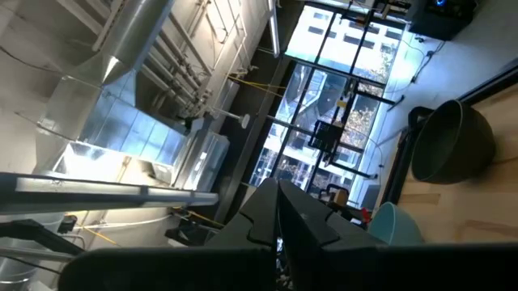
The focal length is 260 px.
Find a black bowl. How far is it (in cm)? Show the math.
Pixel: (454, 149)
Endpoints: (437, 182), (474, 109)
Span in pixels = sqrt((474 - 437)**2 + (182 - 109)**2) = 82 px
Physical span ~ 12.3 cm
Depth = focal length * physical span / span in pixels = 260 * 12.3 / 82 = 39.0 cm
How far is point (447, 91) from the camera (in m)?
2.648
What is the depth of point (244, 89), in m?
4.903
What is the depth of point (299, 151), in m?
4.501
